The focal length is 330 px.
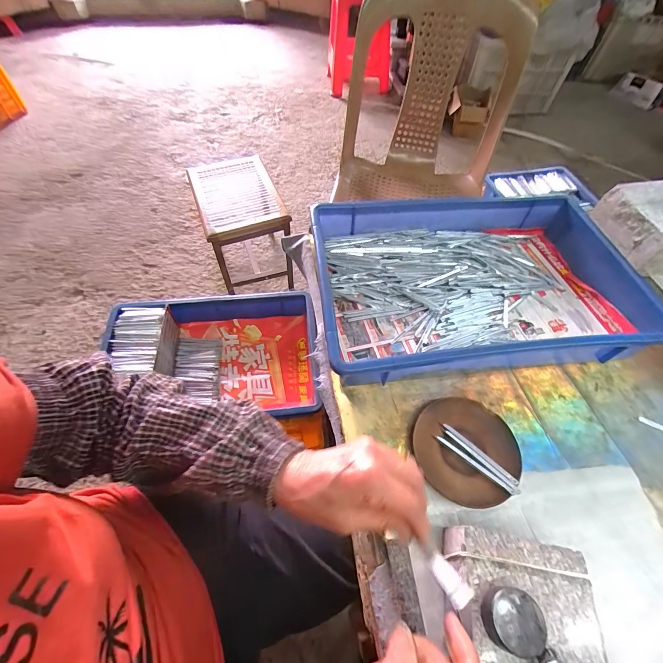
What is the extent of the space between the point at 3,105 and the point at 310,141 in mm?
1598

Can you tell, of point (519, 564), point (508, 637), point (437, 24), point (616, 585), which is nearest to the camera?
point (508, 637)

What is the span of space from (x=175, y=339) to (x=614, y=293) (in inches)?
31.37

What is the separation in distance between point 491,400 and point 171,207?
1451mm

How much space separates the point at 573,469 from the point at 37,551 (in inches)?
18.61

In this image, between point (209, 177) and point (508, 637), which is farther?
point (209, 177)

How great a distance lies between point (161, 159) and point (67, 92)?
0.992m

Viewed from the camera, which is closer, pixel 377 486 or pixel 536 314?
pixel 377 486

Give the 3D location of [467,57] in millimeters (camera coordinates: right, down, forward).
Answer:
(626, -1262, 1539)

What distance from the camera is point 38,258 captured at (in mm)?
1248

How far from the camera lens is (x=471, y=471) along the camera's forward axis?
365 millimetres

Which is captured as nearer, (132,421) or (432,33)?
(132,421)

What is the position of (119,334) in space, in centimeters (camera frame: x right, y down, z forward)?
(-44.0, 0.6, 69.3)

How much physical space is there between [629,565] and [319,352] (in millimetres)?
391

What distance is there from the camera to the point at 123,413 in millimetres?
292

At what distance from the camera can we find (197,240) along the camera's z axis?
1342mm

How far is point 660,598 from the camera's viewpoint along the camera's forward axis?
0.309 metres

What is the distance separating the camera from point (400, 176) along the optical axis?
2.982 ft

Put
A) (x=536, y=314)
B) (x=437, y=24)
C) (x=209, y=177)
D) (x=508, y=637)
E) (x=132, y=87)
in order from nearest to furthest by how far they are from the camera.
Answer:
(x=508, y=637) → (x=536, y=314) → (x=437, y=24) → (x=209, y=177) → (x=132, y=87)

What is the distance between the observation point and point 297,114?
173.0cm

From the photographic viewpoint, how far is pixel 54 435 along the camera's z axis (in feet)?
0.846

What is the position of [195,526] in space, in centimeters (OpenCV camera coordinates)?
(-14.8, 21.3, 36.5)

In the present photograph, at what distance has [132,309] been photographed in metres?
0.725
